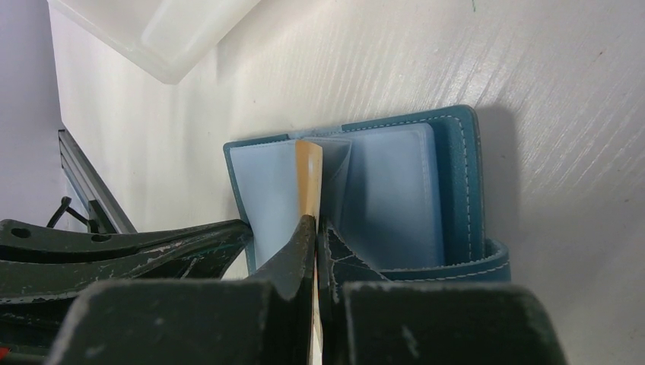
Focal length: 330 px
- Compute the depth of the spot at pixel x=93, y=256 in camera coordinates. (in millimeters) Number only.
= 166
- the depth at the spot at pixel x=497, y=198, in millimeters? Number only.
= 111
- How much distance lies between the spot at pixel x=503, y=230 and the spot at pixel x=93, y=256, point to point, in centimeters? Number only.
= 18.7
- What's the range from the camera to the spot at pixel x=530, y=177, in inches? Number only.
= 4.1
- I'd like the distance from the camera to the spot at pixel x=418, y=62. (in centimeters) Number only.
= 12.1
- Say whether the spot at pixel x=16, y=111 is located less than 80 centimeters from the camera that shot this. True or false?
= True.
